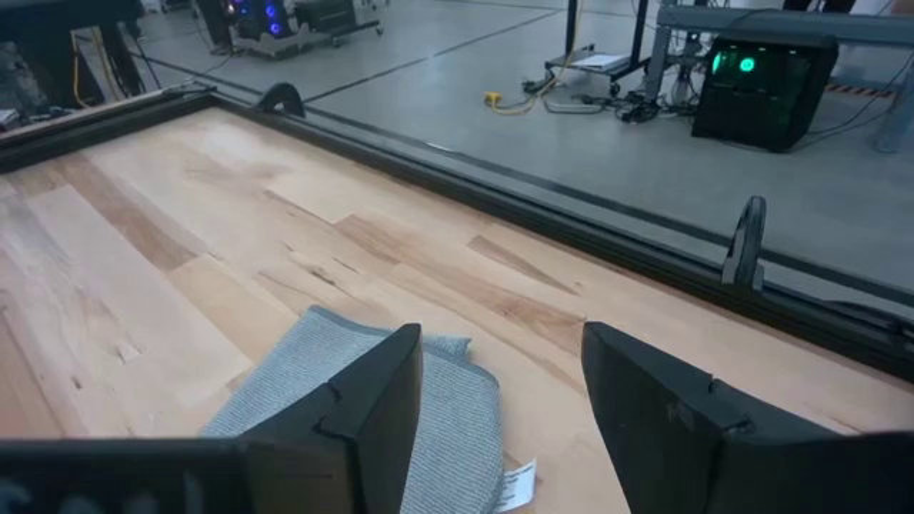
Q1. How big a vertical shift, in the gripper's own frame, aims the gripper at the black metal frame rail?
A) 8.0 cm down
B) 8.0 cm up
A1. A

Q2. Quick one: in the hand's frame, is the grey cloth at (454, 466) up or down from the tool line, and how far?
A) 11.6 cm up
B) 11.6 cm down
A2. B

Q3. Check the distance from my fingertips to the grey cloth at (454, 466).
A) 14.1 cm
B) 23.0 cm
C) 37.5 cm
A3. A

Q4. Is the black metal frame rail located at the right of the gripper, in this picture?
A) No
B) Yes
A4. B

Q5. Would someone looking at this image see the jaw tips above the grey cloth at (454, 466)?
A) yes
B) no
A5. A

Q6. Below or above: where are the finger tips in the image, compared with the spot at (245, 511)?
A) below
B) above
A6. B

